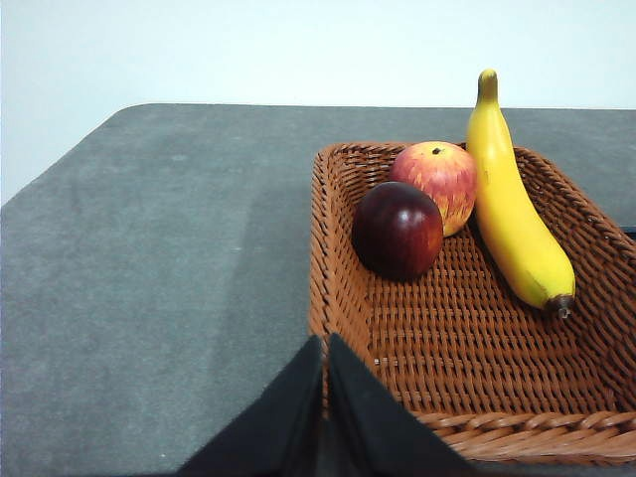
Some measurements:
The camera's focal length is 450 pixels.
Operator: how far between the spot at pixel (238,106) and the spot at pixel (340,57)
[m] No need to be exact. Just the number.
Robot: 0.17
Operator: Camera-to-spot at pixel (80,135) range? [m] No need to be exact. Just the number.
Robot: 0.71
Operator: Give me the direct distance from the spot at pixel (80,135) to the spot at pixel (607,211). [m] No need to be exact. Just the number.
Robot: 0.72
